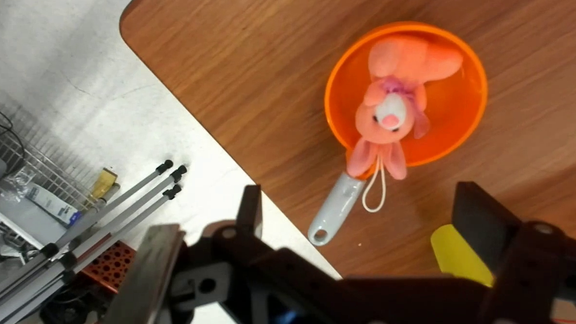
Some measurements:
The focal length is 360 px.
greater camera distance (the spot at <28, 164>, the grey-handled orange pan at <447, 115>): The spot at <28, 164>
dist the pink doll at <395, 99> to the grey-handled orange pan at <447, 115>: 47 mm
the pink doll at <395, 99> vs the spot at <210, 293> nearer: The spot at <210, 293>
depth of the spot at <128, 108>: 1085 mm
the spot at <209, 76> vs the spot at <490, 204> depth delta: 121 mm
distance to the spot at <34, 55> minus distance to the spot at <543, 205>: 767 mm
